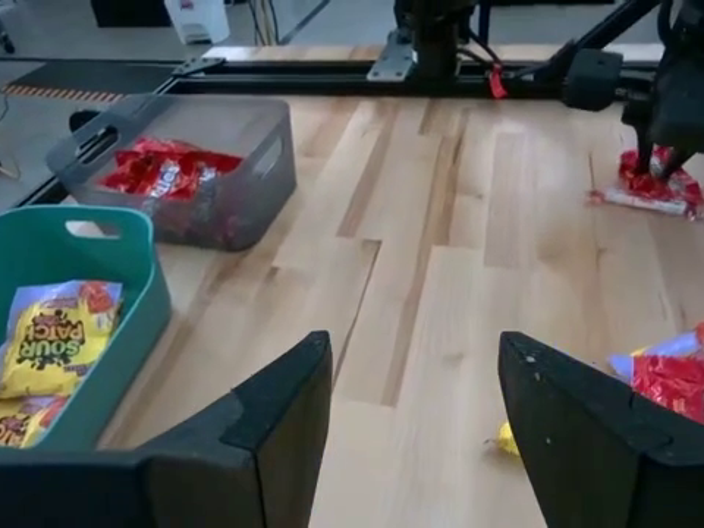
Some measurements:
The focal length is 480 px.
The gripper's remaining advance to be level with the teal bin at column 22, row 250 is 24.9 centimetres.
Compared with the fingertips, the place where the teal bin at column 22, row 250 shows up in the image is higher.
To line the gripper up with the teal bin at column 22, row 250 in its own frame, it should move 28.3 centimetres to the left and 5.5 centimetres down.
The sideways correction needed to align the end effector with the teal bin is 28.3 centimetres to the left.
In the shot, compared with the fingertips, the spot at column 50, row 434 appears lower.
